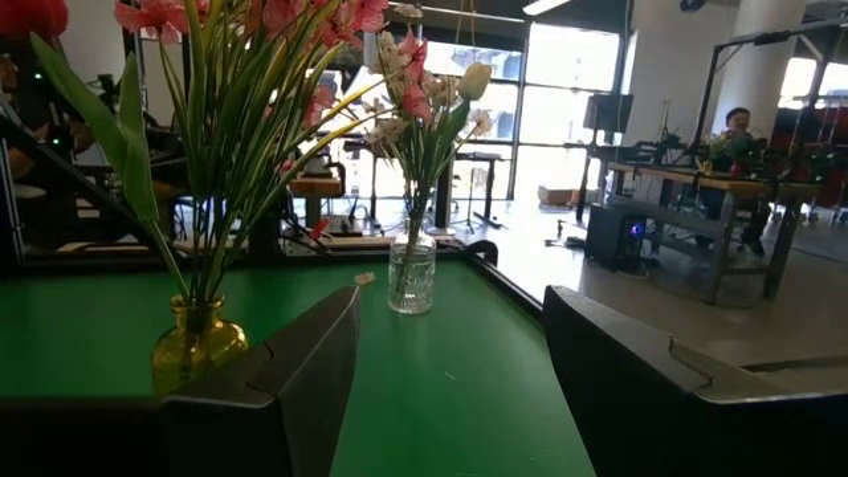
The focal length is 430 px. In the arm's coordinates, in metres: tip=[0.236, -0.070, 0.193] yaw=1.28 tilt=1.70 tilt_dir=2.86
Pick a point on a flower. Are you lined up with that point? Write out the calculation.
Flower: pixel (478, 73)
Where the gripper would land if it went straight down: below the picture
Offset right in the picture ≈ 0.047 m
Offset up in the picture ≈ 0.420 m
Picture right, in the arm's axes = (cos(yaw), sin(yaw)) = (cos(1.28), sin(1.28)) = (0.287, 0.958)
Picture up, in the arm's axes = (-sin(yaw), cos(yaw)) = (-0.958, 0.287)
Move = offset right · picture right + offset up · picture up = 0.047 · (0.287, 0.958) + 0.420 · (-0.958, 0.287) = (-0.389, 0.166) m
Target = tip + move = (0.236, -0.070) + (-0.389, 0.166) = (-0.153, 0.096) m
Length of the move = √((-0.389)² + 0.166²) = 0.423 m
Lined up (within 0.02 m)? 0.423 ≥ 0.02, so no
